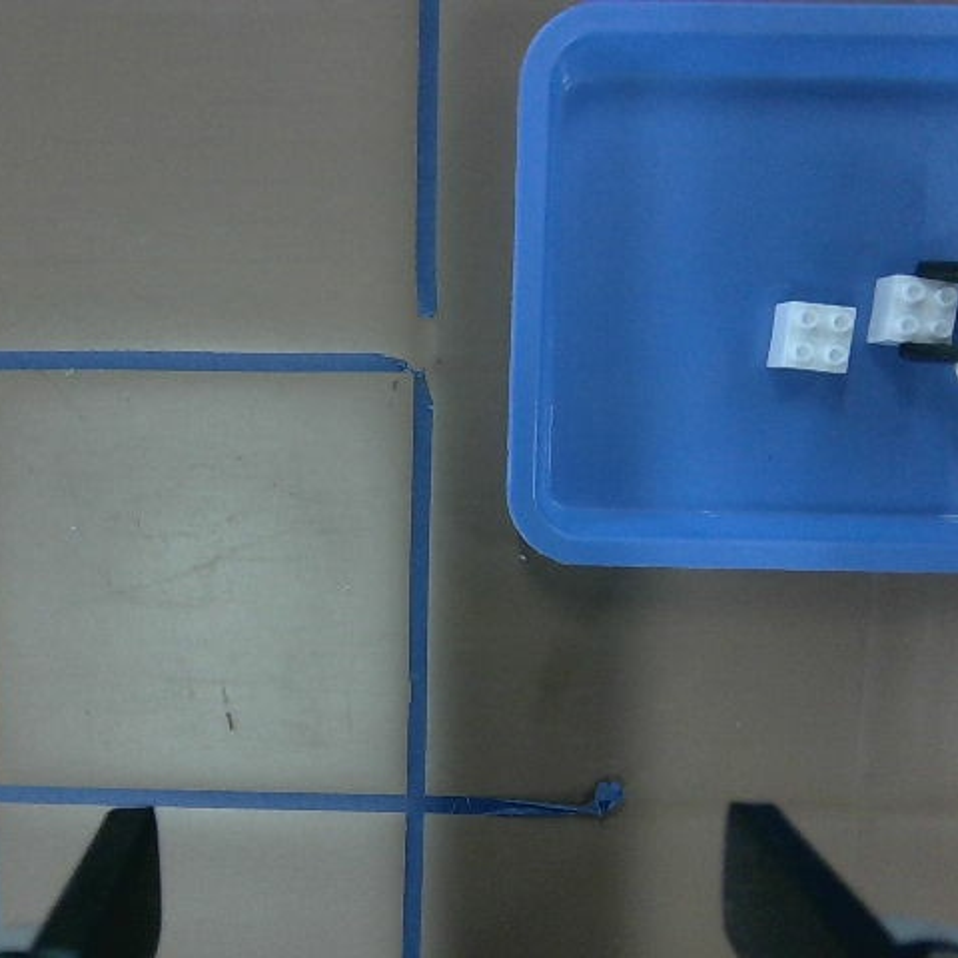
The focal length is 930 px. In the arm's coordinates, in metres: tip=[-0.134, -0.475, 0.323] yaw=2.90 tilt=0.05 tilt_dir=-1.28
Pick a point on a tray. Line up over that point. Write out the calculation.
Tray: pixel (731, 160)
Spot straight below the gripper: (419, 547)
Error right in the picture ≈ 0.158 m
Error up in the picture ≈ 0.193 m
Picture right, in the arm's axes = (cos(yaw), sin(yaw)) = (cos(2.90), sin(2.90)) = (-0.971, 0.239)
Picture up, in the arm's axes = (-sin(yaw), cos(yaw)) = (-0.239, -0.971)
Move = error right · picture right + error up · picture up = 0.158 · (-0.971, 0.239) + 0.193 · (-0.239, -0.971) = (-0.200, -0.150) m
Goal = tip + move = (-0.134, -0.475) + (-0.200, -0.150) = (-0.334, -0.625) m
Length of the move = √((-0.200)² + (-0.150)²) = 0.250 m
Lined up already (within 0.02 m)? 0.250 ≥ 0.02, so no
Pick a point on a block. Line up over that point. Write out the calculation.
Block: pixel (811, 330)
Spot straight below the gripper: (419, 547)
Error right in the picture ≈ 0.192 m
Error up in the picture ≈ 0.107 m
Picture right, in the arm's axes = (cos(yaw), sin(yaw)) = (cos(2.90), sin(2.90)) = (-0.971, 0.239)
Picture up, in the arm's axes = (-sin(yaw), cos(yaw)) = (-0.239, -0.971)
Move = error right · picture right + error up · picture up = 0.192 · (-0.971, 0.239) + 0.107 · (-0.239, -0.971) = (-0.212, -0.058) m
Goal = tip + move = (-0.134, -0.475) + (-0.212, -0.058) = (-0.346, -0.533) m
Length of the move = √((-0.212)² + (-0.058)²) = 0.220 m
Lined up already (within 0.02 m)? 0.220 ≥ 0.02, so no
